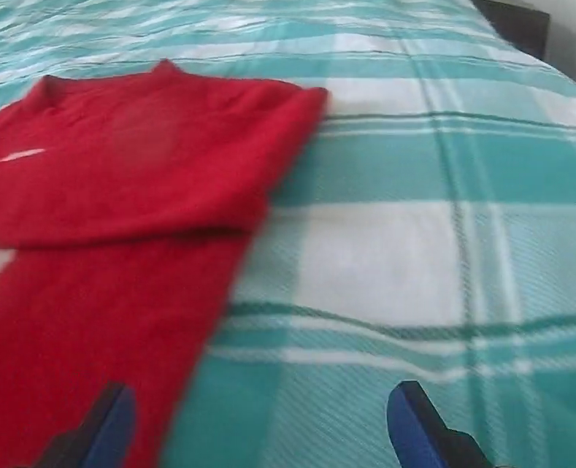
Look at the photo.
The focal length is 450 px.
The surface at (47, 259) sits 20.1 cm from the camera.
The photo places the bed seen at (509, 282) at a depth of 18.4 cm.
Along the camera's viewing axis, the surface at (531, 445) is 12.7 cm out.
